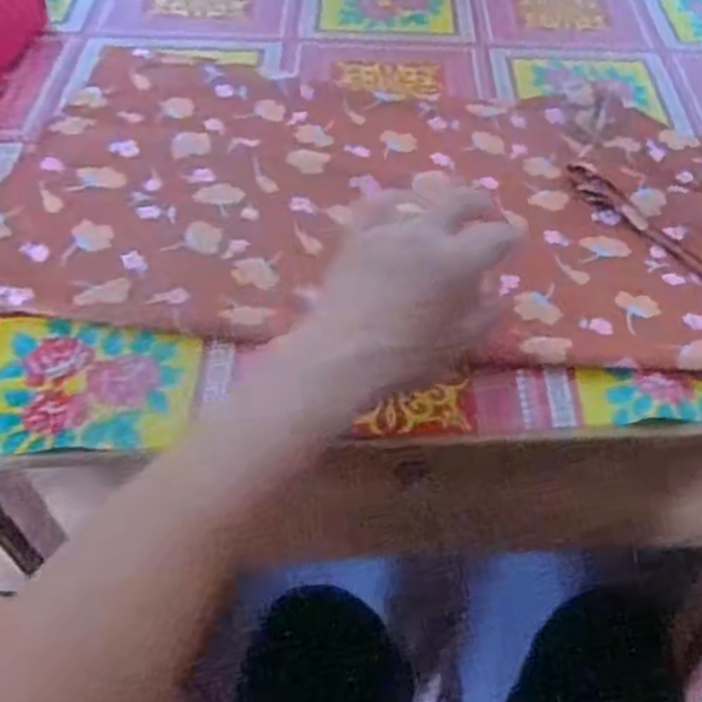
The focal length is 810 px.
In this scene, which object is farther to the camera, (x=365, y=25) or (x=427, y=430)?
(x=365, y=25)

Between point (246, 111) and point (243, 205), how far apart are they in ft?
0.37

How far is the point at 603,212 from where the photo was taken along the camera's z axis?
52.9 centimetres

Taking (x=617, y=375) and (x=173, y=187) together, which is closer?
(x=617, y=375)

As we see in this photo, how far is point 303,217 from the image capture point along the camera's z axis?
55.0 centimetres

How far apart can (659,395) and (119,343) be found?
30.1 cm

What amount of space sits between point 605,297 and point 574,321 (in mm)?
28

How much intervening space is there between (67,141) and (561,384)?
391 mm

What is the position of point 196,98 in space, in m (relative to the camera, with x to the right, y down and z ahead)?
(-0.105, -0.186, 0.648)

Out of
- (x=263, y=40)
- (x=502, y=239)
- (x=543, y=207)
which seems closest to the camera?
(x=502, y=239)

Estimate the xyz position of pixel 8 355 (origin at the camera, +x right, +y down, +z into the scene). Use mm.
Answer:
(-179, 4, 495)

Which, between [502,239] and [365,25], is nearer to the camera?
[502,239]

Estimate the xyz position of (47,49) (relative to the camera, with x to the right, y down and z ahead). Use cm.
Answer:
(-22.6, -23.6, 71.3)

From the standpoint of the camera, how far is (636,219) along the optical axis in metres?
0.52

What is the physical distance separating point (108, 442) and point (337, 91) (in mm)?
345

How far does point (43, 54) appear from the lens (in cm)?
70.6

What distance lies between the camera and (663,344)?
0.44 m

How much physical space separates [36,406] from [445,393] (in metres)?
0.21

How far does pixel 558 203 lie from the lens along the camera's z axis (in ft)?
1.78

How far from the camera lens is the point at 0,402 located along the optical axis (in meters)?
0.47

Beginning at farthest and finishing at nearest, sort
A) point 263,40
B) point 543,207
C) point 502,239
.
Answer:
point 263,40
point 543,207
point 502,239

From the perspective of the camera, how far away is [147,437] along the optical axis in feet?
1.45

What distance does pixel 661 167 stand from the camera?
22.07 inches
